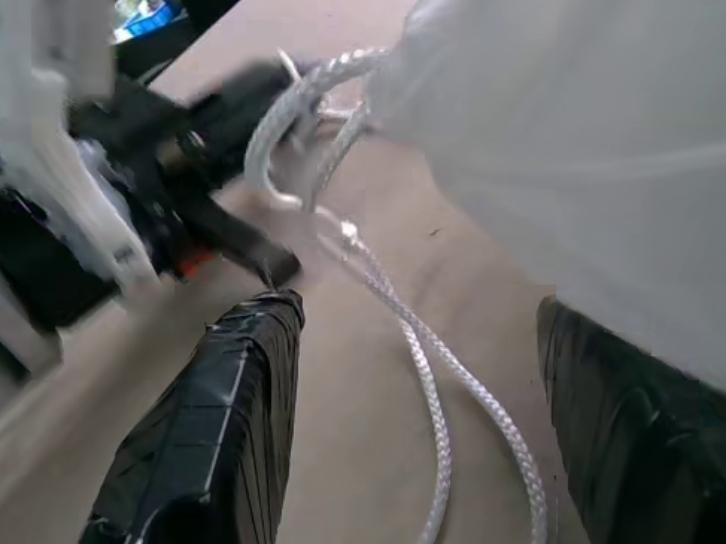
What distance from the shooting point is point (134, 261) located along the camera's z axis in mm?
168

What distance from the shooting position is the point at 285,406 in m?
0.095

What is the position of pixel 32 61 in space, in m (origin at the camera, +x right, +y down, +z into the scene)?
(-0.075, -0.048, 0.132)

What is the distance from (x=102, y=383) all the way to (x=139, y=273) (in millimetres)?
66

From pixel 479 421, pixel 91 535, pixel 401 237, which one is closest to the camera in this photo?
pixel 91 535

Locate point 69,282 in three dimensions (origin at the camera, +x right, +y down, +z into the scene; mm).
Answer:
(-86, 3, 171)

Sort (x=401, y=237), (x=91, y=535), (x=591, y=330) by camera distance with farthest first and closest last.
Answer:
(x=401, y=237), (x=591, y=330), (x=91, y=535)

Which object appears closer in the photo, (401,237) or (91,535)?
(91,535)

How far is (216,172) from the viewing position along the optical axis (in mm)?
204

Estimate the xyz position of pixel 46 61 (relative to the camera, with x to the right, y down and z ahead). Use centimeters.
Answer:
(-7.3, -4.9, 13.4)

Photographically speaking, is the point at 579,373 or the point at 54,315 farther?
the point at 54,315

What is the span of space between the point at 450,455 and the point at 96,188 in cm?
11.4

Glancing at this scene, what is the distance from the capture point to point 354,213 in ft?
0.598

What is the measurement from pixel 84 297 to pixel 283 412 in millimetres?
111

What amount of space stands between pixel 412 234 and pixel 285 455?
7.8cm

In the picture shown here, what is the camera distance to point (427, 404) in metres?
0.123

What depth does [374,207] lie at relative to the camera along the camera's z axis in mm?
177

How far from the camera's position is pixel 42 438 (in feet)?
0.698

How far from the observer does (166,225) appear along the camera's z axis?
0.189 meters

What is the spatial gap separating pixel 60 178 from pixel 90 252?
0.96 inches

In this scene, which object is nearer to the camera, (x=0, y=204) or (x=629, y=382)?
(x=629, y=382)

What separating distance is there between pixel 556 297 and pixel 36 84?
0.404ft

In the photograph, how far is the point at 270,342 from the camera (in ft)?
0.266
